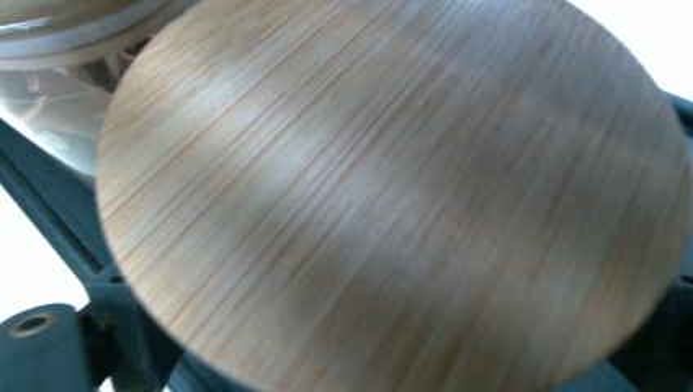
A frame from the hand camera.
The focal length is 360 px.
From where this photo was taken, how far away is the point at [41, 182]? [m]
=> about 0.140 meters
From where this photo was taken, how far away is the point at [136, 361]? [m]
=> about 0.069 meters
From where this photo was taken, how far away is the point at [31, 152]? [m]
=> about 0.148 meters
From where this photo was taken, how far away is the point at [113, 366]? [m]
=> about 0.068 meters
From where this photo was taken, how far away is the point at [90, 67]? [m]
=> about 0.075 meters
From where this photo was taken, how far away is the point at [120, 30]? [m]
=> about 0.071 meters
